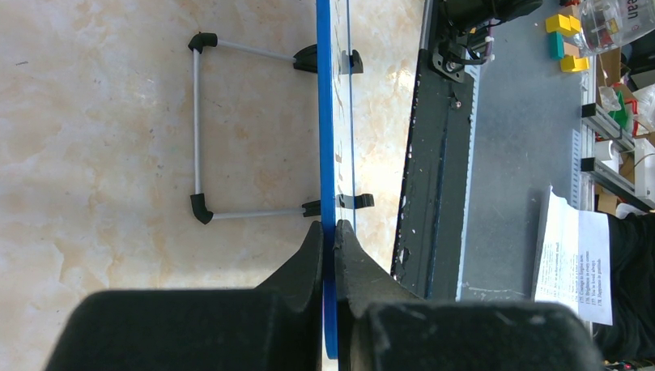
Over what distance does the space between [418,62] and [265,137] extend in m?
0.25

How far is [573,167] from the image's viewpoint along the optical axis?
2.350ft

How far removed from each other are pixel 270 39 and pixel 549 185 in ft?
1.90

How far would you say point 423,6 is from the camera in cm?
47.6

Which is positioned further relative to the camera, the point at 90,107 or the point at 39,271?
the point at 90,107

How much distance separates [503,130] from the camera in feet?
1.85

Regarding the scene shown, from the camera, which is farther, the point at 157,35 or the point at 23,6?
the point at 157,35

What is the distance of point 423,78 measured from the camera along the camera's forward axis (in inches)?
18.07

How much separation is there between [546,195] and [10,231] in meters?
0.72

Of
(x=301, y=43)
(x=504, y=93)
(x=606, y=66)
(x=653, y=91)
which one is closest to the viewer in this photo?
(x=301, y=43)

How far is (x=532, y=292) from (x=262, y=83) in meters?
0.55

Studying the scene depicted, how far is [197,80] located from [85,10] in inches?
3.43

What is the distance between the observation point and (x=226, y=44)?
30.8cm

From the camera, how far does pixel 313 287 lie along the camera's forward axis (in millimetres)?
82

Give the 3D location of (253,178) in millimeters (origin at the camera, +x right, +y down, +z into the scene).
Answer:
(-66, -6, 316)

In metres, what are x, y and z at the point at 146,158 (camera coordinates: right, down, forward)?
(-0.138, -0.021, 0.267)

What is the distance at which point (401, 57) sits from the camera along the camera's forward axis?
0.44m

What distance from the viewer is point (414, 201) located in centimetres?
43.5

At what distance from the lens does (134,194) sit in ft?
0.86

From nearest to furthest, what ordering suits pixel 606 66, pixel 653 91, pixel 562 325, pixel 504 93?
1. pixel 562 325
2. pixel 504 93
3. pixel 606 66
4. pixel 653 91

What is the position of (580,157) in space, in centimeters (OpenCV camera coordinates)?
(54.7, -6.0, 74.2)

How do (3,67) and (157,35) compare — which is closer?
(3,67)

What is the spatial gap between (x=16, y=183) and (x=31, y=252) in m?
0.04
